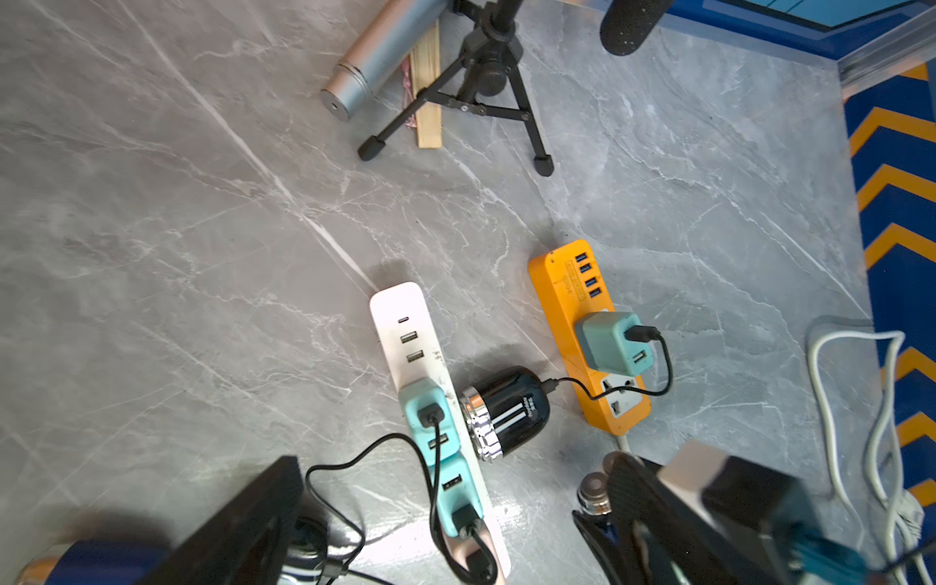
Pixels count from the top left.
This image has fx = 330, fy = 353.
claw alignment to the tripod at [486, 76]	Right: 19 millimeters and up: 107 millimeters
the black shaver at [505, 410] lateral displacement from the fingertips	Right: 37 millimeters
side shift to align with the orange strip at [559, 298]	Right: 86 millimeters
the white strip at [400, 325] separation from fingertips	156 millimeters
distance from camera to the tripod at [486, 76]	217 millimeters
